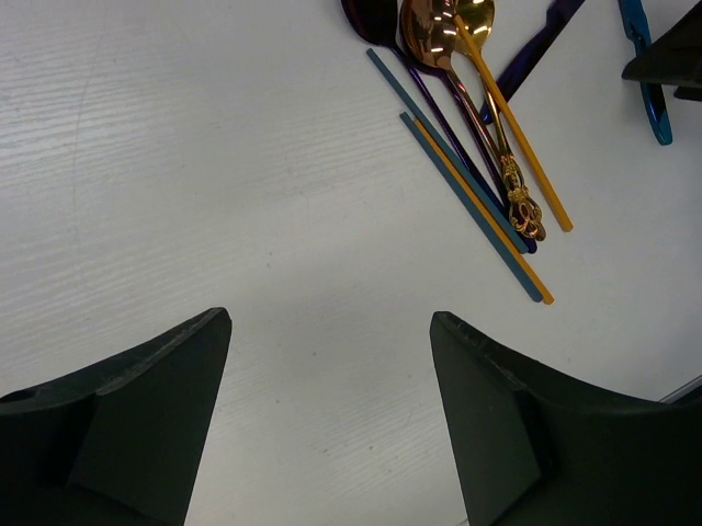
(1) the camera and the surface at column 501, row 397 less than 6 cm apart? Answer yes or no.
Solution: No
(2) Could you work out the distance between the surface at column 632, row 300 and the surface at column 501, row 397? No need to be exact. Reply in plain English.
Solution: Close to 38 cm.
(3) Find the distance between the surface at column 66, row 160 and the camera. No need to be exact. Reply in plain English.
Solution: Maybe 22 cm.
(4) What is the Euclidean distance between the surface at column 105, row 430 and the surface at column 171, row 59? No need to be exact. Reply in plain English.
Solution: The distance is about 22 cm.
(5) How far off is the surface at column 632, row 300 from whoever took this picture? No need to be exact. Reply in plain English.
Solution: It's roughly 39 cm from the lens.
(6) The surface at column 105, row 430 or the surface at column 171, row 59: which one is farther away from the camera? Reply in plain English.
Solution: That would be the surface at column 171, row 59.
(7) What's the distance to the surface at column 80, row 203 from the camera position? No need to be exact. Reply in plain English.
Solution: I'd estimate 23 cm.
